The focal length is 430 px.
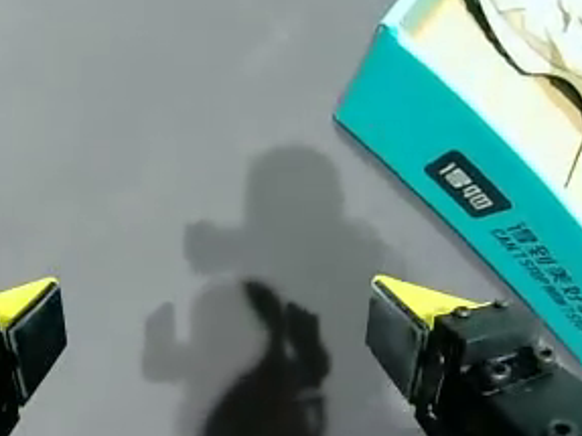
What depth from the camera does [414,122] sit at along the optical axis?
0.851ft

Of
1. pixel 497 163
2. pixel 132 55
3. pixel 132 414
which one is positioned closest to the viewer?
pixel 497 163

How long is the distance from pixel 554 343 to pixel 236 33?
41.5 centimetres

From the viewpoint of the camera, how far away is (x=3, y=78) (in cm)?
31.9

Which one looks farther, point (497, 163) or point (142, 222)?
point (142, 222)

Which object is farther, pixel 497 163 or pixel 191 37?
pixel 191 37

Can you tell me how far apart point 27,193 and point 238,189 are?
0.179 m

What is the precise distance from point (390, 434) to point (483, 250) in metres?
0.166

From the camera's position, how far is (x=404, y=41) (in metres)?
0.205

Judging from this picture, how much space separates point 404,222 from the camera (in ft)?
1.120

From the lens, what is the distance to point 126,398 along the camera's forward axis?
30.4 centimetres

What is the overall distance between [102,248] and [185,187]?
82mm

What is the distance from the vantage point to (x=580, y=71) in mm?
312

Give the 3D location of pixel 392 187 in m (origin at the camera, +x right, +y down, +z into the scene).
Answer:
(0.082, -0.022, 0.343)

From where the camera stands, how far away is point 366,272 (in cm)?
33.4

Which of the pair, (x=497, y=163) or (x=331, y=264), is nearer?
(x=497, y=163)

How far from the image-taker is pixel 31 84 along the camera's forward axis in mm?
322

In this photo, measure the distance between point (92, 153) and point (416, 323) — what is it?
30.5cm

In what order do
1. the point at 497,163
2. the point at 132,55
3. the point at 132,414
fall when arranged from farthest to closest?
1. the point at 132,55
2. the point at 132,414
3. the point at 497,163

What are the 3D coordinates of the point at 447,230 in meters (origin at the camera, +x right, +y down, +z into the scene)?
(0.131, 0.014, 0.345)

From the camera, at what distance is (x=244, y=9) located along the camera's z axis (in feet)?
1.146

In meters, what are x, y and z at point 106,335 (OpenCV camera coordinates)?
(-0.139, 0.098, 0.308)

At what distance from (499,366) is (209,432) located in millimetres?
289
